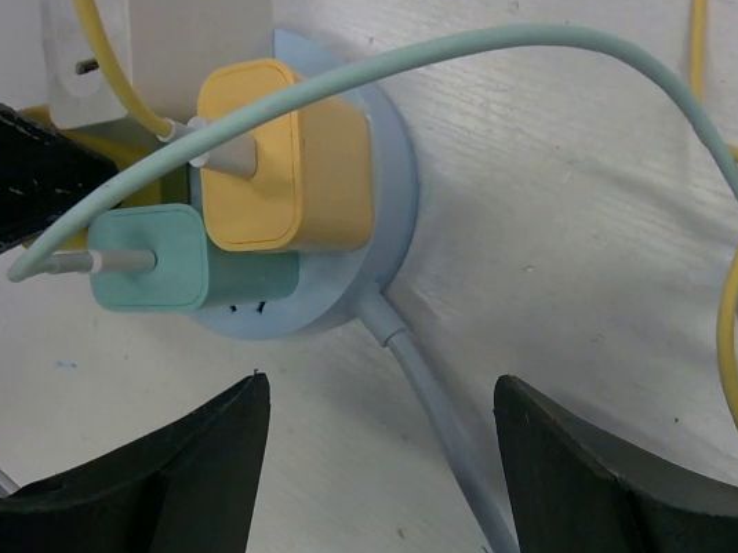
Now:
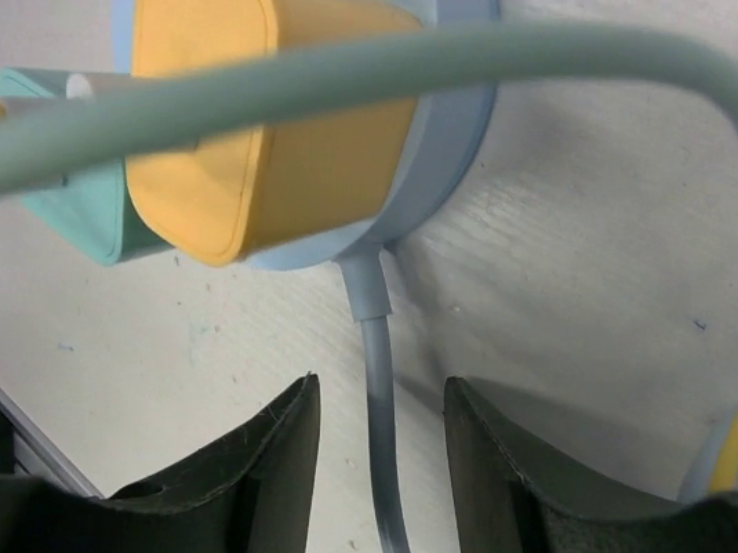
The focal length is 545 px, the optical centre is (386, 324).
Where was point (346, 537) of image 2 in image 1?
[395, 526]
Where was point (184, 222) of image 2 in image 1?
moved
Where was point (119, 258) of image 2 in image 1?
moved
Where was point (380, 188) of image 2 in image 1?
moved
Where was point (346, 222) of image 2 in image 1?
moved
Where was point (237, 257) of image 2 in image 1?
moved
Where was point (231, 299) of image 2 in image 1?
hidden
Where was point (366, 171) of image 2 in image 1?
moved
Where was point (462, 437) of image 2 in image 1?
on the gripper
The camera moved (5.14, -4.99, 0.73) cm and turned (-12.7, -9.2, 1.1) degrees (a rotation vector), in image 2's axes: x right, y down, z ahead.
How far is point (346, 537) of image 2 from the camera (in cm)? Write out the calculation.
In image 1: (395, 526)
Lens distortion: small
Without the rotation = (395, 526) rotated by (12.7, 9.2, -1.1) degrees = (484, 398)
Parallax in y = 398 - 537 = -139 px
Pixels from centre = 398 - 324 = 74 px
Depth = (focal length · move down - pixels from centre · move ahead) / parallax = (545 · (-4.99) - 74 · 0.73) / (-139) = (-2719.55 - 54.02) / (-139) = -2773.57 / (-139) = 20.0 cm
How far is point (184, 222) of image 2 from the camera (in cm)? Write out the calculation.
In image 1: it moved, so can't triangulate
Estimated depth ≈ 8.6 cm
